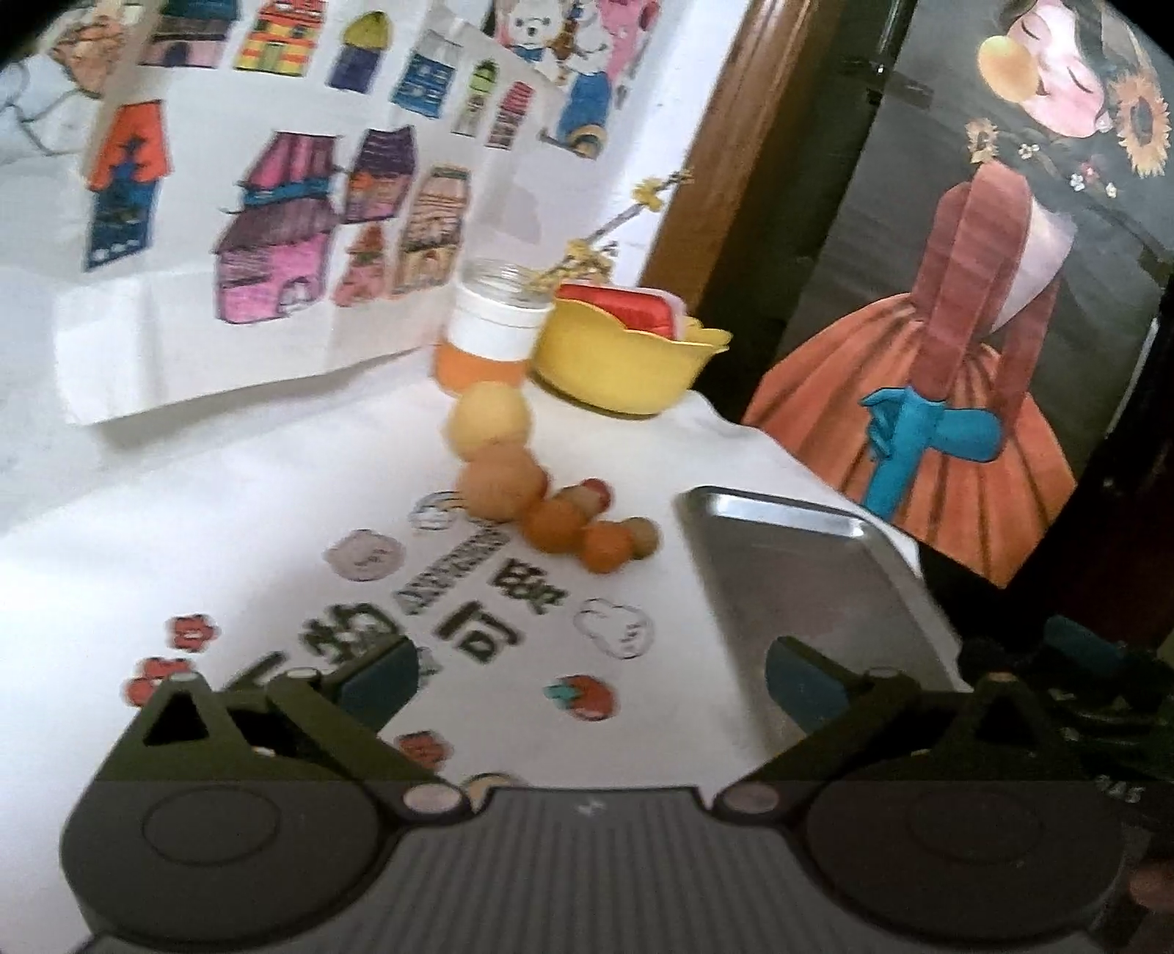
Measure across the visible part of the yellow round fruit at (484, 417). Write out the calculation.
Physical span ~ 5.6 cm
Edge pixels: (446, 429), (527, 405)
Apparent span = sqrt((527 - 446)**2 + (429 - 405)**2) = 84 px
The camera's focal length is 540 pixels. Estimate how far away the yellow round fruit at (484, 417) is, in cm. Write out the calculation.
Depth = focal length * physical span / apparent span = 540 * 5.6 / 84 = 36.0 cm
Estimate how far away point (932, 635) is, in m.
0.34
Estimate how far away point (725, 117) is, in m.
0.49
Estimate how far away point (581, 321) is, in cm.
43.5
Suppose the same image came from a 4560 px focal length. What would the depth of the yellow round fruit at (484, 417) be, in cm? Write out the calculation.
Depth = focal length * physical span / apparent span = 4560 * 5.6 / 84 = 304.0 cm
